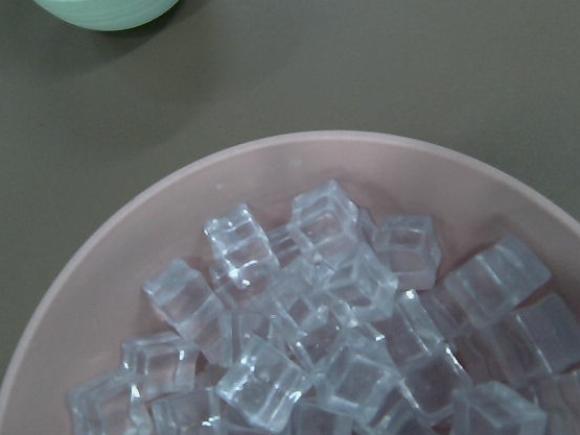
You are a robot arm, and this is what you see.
Measured in 3D, the distance from the ice cubes at (329, 307) to the pink bowl at (100, 255) is 0.084 m.
Measured from the camera, the ice cubes at (329, 307) are 0.181 m away.
As far as I can tell, the point at (569, 289) is 0.154 m from the camera.
Measured from the camera, the point at (209, 32) is 0.329 m away.
